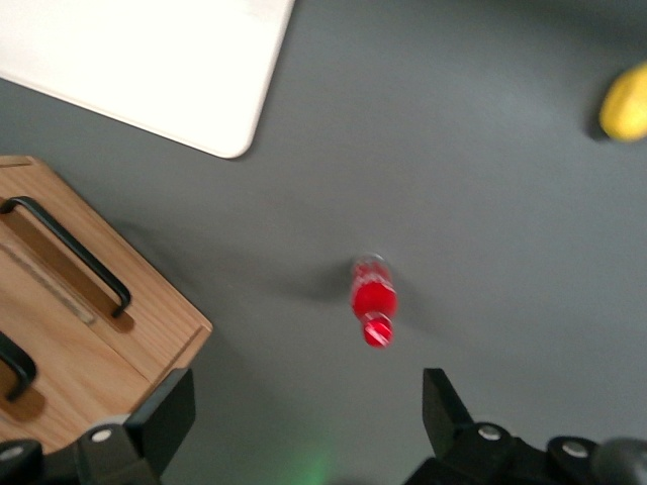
**Question:** Can you tell me which is farther away, the spot at pixel column 153, row 411 or the spot at pixel column 556, row 408? Tell me briefly.
**Answer:** The spot at pixel column 556, row 408, it's more distant.

**Question:** Find the distance between the spot at pixel column 41, row 259 and the camera. I need it in inches. Tell me briefly.
**Answer:** About 16.6 inches.

**Question:** Depth of the spot at pixel column 257, row 143 from the viewer, in inches? Tell me briefly.
**Answer:** 20.4 inches.

**Question:** How much distance separates the camera from the spot at pixel column 528, row 122, in inches? Tell me briefly.
**Answer:** Estimated at 19.7 inches.

**Question:** Which has the larger distance to the camera, the spot at pixel column 94, row 317 or the spot at pixel column 190, row 406? Tell me briefly.
**Answer:** the spot at pixel column 94, row 317

**Question:** Determine the distance from the spot at pixel column 257, row 143 to the spot at pixel column 556, row 408. I need it in inches. Tell me briefly.
**Answer:** That's roughly 23.9 inches.

